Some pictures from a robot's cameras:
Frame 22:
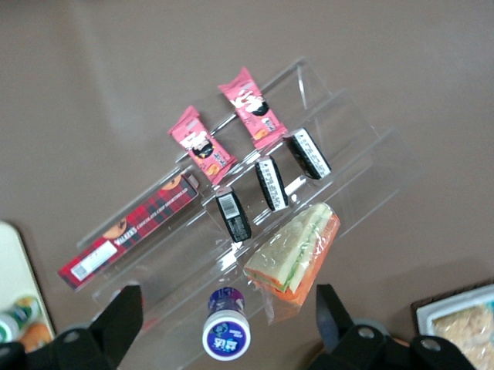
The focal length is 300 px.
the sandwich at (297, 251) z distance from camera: 34.0 centimetres
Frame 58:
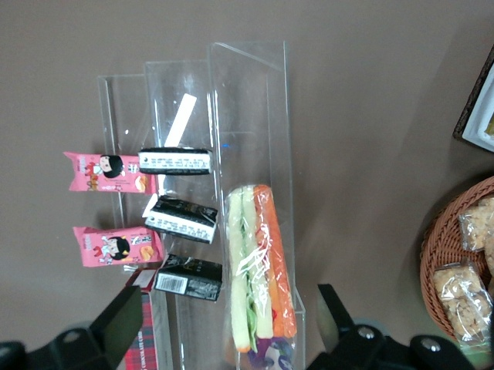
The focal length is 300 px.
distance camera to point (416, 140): 45.9 centimetres
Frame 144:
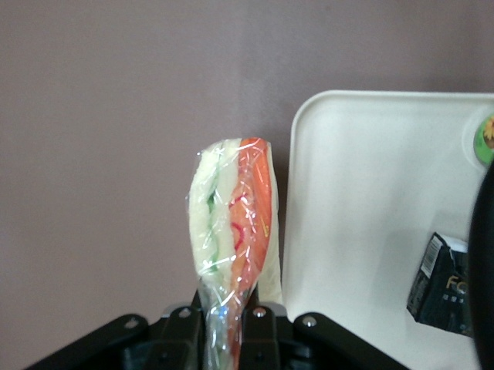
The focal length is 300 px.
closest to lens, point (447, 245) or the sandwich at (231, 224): the sandwich at (231, 224)
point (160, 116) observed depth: 27.8 centimetres
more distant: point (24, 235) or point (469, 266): point (24, 235)
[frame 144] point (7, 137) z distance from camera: 30.8 centimetres
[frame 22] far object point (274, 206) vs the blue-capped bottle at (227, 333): point (274, 206)
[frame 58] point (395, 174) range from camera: 46.6 centimetres
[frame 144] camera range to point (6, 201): 32.1 centimetres
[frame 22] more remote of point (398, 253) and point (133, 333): point (398, 253)
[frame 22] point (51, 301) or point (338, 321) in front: point (338, 321)
